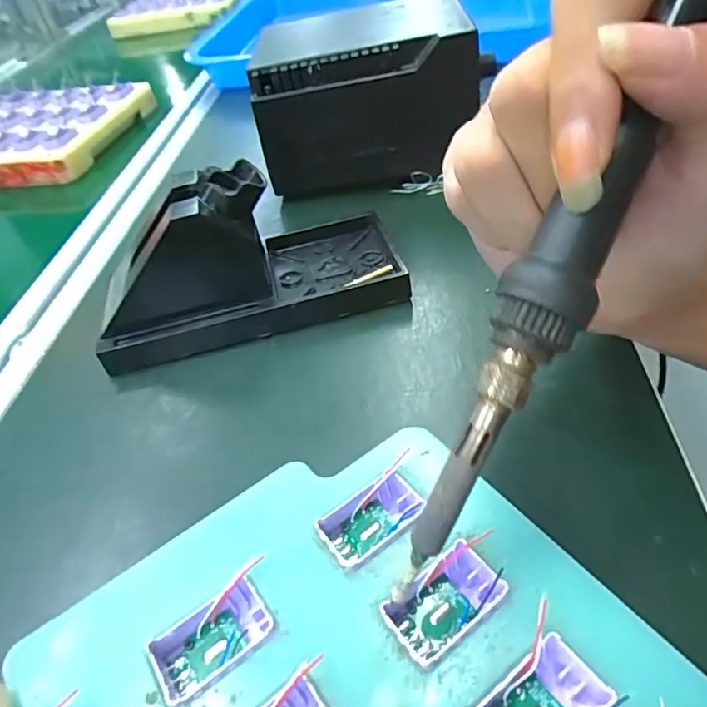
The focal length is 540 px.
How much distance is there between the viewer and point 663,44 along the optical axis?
0.112 m

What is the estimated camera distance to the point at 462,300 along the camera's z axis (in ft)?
0.898

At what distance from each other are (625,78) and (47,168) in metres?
0.495

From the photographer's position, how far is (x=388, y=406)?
0.769ft

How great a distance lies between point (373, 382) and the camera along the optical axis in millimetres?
246

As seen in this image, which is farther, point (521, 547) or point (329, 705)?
point (521, 547)

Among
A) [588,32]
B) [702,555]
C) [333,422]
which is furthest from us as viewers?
[333,422]

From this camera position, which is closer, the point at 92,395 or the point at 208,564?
the point at 208,564

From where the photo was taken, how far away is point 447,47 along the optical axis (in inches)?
12.22

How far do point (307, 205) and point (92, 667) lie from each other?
0.303 m

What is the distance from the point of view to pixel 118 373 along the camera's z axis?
27.1 cm

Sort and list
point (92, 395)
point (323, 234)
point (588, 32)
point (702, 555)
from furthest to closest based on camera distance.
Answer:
point (323, 234) → point (92, 395) → point (702, 555) → point (588, 32)

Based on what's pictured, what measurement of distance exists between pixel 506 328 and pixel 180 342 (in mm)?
185

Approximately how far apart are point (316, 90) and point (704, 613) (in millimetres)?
316

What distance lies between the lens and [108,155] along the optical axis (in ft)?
1.724

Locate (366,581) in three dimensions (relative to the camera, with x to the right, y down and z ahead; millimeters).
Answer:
(4, 64, 151)

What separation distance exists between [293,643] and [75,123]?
1.715 feet

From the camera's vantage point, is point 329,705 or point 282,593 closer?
point 329,705

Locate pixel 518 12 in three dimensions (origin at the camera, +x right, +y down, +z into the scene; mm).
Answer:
(216, -447, 704)

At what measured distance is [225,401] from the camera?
0.250m

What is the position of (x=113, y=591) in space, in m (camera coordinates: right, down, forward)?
(-0.071, 0.071, 0.159)

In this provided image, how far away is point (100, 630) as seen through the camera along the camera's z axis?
0.494 feet
